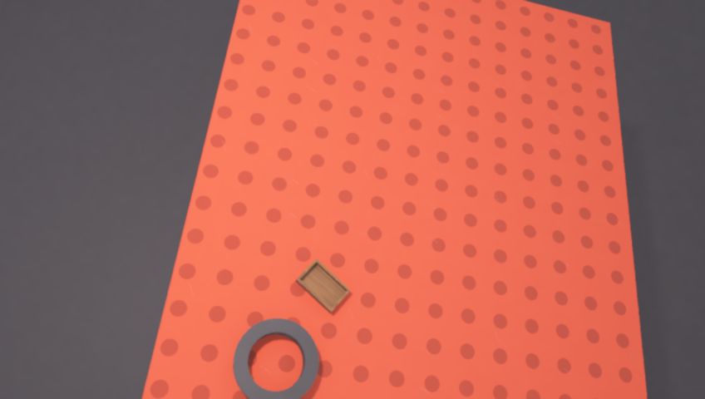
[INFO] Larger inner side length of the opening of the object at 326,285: 61 millimetres
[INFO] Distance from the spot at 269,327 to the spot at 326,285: 106 millimetres
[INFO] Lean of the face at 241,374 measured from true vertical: 90 deg
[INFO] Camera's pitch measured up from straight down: 25 deg
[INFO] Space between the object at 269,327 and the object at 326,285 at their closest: 45 millimetres
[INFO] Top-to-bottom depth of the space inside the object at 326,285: 10 millimetres
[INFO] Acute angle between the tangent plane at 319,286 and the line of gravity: 90 deg
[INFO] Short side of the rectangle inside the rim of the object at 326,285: 36 millimetres
